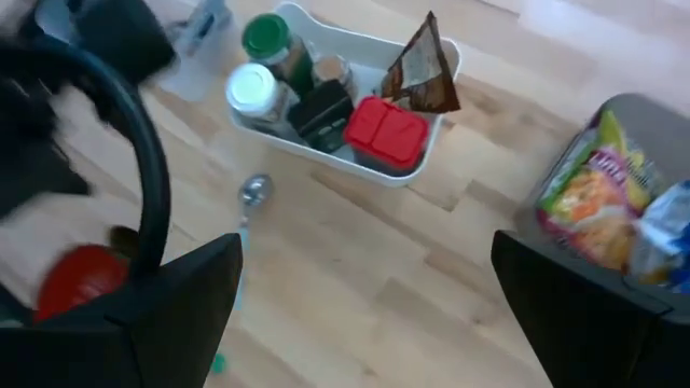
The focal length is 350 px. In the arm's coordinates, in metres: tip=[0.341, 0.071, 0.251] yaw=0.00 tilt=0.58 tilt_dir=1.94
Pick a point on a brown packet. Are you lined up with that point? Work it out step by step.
Brown packet: pixel (417, 86)
Where the gripper would land: (411, 254)
Error right in the image ≈ 0.013 m
Error up in the image ≈ 0.151 m
Image right, in the arm's axes = (cos(yaw), sin(yaw)) = (cos(0.00), sin(0.00)) = (1.000, 0.000)
Image up, in the arm's axes = (-sin(yaw), cos(yaw)) = (0.000, 1.000)
Move = error right * image right + error up * image up = 0.013 * (1.000, 0.000) + 0.151 * (0.000, 1.000) = (0.013, 0.151) m
Goal = tip + move = (0.341, 0.071) + (0.013, 0.151) = (0.354, 0.222) m
Distance to move = sqrt(0.013^2 + 0.151^2) = 0.152 m
Lined up (within 0.02 m)? 0.152 >= 0.02, so no
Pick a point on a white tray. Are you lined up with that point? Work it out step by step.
White tray: pixel (372, 53)
Where the gripper would land: (411, 254)
Error right in the image ≈ -0.033 m
Error up in the image ≈ 0.212 m
Image right, in the arm's axes = (cos(yaw), sin(yaw)) = (cos(0.00), sin(0.00)) = (1.000, 0.000)
Image up, in the arm's axes = (-sin(yaw), cos(yaw)) = (0.000, 1.000)
Move = error right * image right + error up * image up = -0.033 * (1.000, 0.000) + 0.212 * (0.000, 1.000) = (-0.033, 0.212) m
Goal = tip + move = (0.341, 0.071) + (-0.033, 0.212) = (0.308, 0.283) m
Distance to move = sqrt((-0.033)^2 + 0.212^2) = 0.215 m
Lined up (within 0.02 m)? 0.215 >= 0.02, so no
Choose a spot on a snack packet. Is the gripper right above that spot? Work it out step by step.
Snack packet: pixel (602, 192)
Where the gripper would land: (411, 254)
Error right in the image ≈ 0.145 m
Error up in the image ≈ 0.046 m
Image right, in the arm's axes = (cos(yaw), sin(yaw)) = (cos(0.00), sin(0.00)) = (1.000, 0.000)
Image up, in the arm's axes = (-sin(yaw), cos(yaw)) = (0.000, 1.000)
Move = error right * image right + error up * image up = 0.145 * (1.000, 0.000) + 0.046 * (0.000, 1.000) = (0.145, 0.046) m
Goal = tip + move = (0.341, 0.071) + (0.145, 0.046) = (0.486, 0.117) m
Distance to move = sqrt(0.145^2 + 0.046^2) = 0.152 m
Lined up (within 0.02 m)? 0.152 >= 0.02, so no
